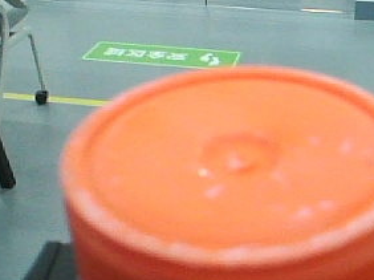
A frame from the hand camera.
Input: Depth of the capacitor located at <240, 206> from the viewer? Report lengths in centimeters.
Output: 7 centimeters
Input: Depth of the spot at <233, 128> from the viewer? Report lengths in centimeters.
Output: 9 centimeters
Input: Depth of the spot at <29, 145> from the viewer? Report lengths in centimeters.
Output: 247 centimeters
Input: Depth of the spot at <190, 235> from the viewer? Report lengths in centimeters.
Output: 7 centimeters
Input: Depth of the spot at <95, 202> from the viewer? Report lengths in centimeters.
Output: 8 centimeters
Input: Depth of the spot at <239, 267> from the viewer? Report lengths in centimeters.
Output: 7 centimeters
